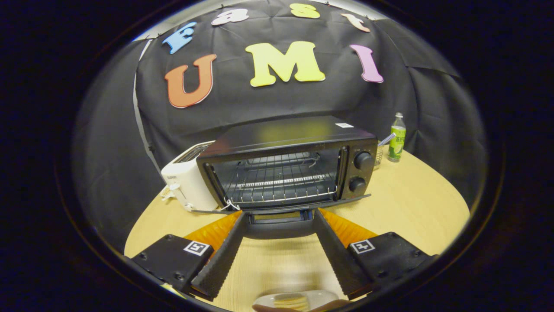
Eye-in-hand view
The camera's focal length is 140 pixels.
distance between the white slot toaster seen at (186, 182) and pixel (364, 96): 82.0 centimeters
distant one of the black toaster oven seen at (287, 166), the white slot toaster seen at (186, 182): the black toaster oven
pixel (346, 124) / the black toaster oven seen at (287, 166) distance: 21.9 centimeters
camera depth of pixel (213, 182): 24.7 centimeters
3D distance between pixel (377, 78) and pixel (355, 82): 16.0 centimeters
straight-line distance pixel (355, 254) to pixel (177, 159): 42.6 centimeters
